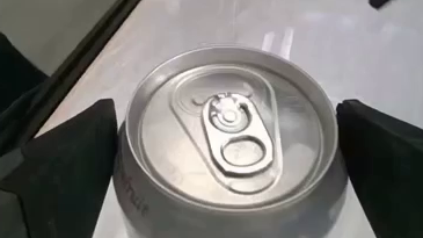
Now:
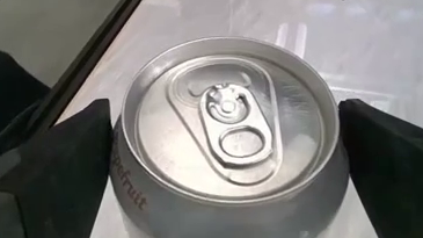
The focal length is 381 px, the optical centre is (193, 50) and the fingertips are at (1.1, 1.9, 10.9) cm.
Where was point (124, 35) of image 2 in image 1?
[127, 27]
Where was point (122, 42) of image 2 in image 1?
[125, 34]
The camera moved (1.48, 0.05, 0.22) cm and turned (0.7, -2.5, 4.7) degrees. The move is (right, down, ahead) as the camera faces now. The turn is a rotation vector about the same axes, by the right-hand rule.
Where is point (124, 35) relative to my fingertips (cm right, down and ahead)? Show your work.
In image 1: (127, 27)
Lens distortion: small
With the camera's turn undone = (127, 27) rotated by (-0.7, 2.5, -4.7) degrees = (143, 37)
Parallax in x = 143 − 124 = 19 px
Pixels from centre = 143 − 193 = -50 px
Depth = (focal length × move right − pixels from centre × move ahead) / parallax = (381 × 1.48 − (-50) × 0.22) / 19 = (563.88 − (-11)) / 19 = 574.88 / 19 = 30.3 cm
Right of the camera = (x − centre x) × depth / focal length = (124 − 193) × 30.3 / 381 = -5.5 cm
Down from the camera = (y − centre y) × depth / focal length = (35 − 50) × 30.3 / 381 = -1.2 cm
From the fingertips = (right, down, depth) − fingertips = (-5.5, -1.2, 30.3) − (1.1, 1.9, 10.9) = (-6.6, -3.1, 19.4) cm
Between the fingers? no
